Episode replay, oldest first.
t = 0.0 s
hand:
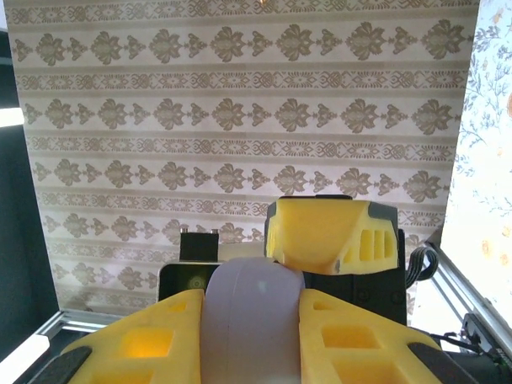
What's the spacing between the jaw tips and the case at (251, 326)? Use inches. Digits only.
0.6

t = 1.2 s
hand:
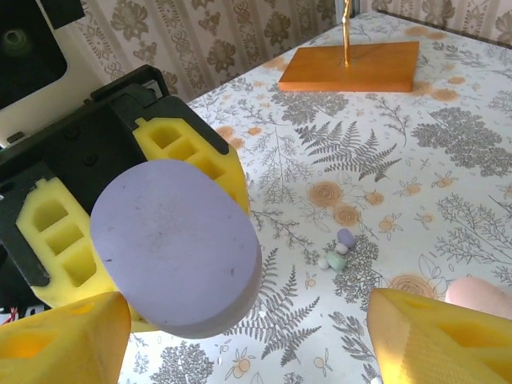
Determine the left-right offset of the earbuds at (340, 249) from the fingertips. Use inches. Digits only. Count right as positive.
3.9

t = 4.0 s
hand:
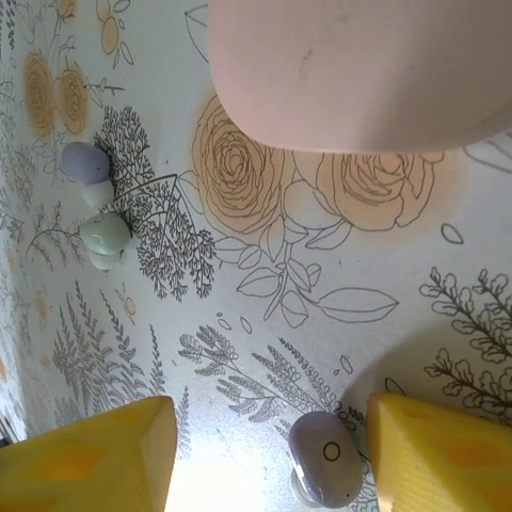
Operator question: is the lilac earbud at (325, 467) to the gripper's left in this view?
Nope.

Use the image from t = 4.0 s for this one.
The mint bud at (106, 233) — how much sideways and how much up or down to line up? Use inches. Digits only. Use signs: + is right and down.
-2.4, -0.6

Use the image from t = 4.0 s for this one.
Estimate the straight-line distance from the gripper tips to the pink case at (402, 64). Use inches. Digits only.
2.9

